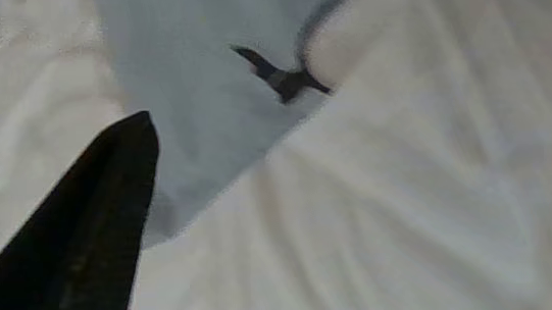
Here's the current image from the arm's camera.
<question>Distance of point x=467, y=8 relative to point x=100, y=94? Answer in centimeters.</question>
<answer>That's roughly 36.3 centimeters.</answer>
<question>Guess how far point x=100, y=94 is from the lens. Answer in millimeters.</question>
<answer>It's about 564 millimeters away.</answer>
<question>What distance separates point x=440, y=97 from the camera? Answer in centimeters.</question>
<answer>Approximately 29.0 centimeters.</answer>
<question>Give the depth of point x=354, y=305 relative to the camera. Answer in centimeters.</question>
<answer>About 31.8 centimeters from the camera.</answer>
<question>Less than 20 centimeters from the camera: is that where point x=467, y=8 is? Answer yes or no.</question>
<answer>No.</answer>
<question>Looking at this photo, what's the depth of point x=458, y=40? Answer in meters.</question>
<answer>That's 0.286 meters.</answer>
